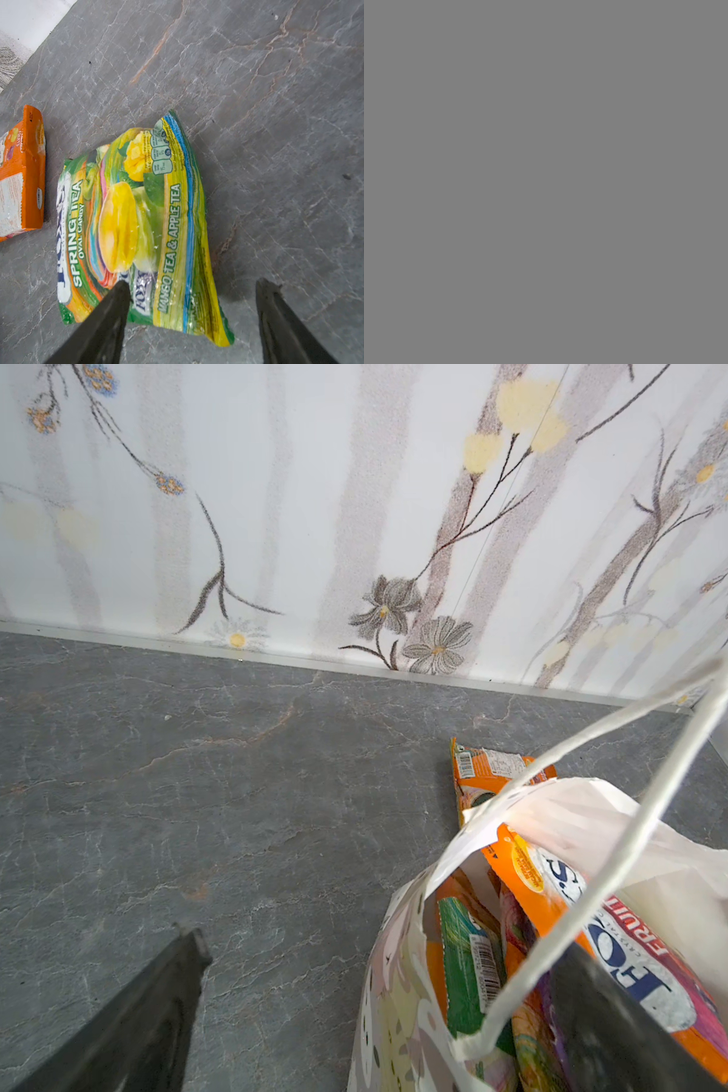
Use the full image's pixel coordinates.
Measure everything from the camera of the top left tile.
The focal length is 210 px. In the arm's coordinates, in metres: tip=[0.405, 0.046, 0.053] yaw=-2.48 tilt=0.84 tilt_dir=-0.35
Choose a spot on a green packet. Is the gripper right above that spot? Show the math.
Green packet: at (137, 214)
Where the gripper would land: (207, 280)
Gap right in the image: about -0.037 m
Gap up in the image: about 0.034 m
Image right, in the arm's axes = (cos(yaw), sin(yaw)) = (cos(-2.48), sin(-2.48)) = (-0.789, -0.614)
Image up, in the arm's axes = (-sin(yaw), cos(yaw)) = (0.614, -0.789)
Move = gap right * image right + gap up * image up = -0.037 * (-0.789, -0.614) + 0.034 * (0.614, -0.789) = (0.050, -0.004) m
Goal = tip + move = (0.405, 0.046) + (0.050, -0.004) = (0.455, 0.042) m
Length of the move = sqrt(0.050^2 + (-0.004)^2) = 0.050 m
Lined up (within 0.02 m)? 0.050 >= 0.02, so no
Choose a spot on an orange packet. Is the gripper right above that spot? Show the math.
Orange packet: at (7, 189)
Where the gripper would land: (207, 280)
Gap right in the image: about -0.240 m
Gap up in the image: about 0.065 m
Image right, in the arm's axes = (cos(yaw), sin(yaw)) = (cos(-2.48), sin(-2.48)) = (-0.789, -0.614)
Image up, in the arm's axes = (-sin(yaw), cos(yaw)) = (0.614, -0.789)
Move = gap right * image right + gap up * image up = -0.240 * (-0.789, -0.614) + 0.065 * (0.614, -0.789) = (0.229, 0.096) m
Goal = tip + move = (0.405, 0.046) + (0.229, 0.096) = (0.634, 0.142) m
Length of the move = sqrt(0.229^2 + 0.096^2) = 0.248 m
Lined up (within 0.02 m)? 0.248 >= 0.02, so no
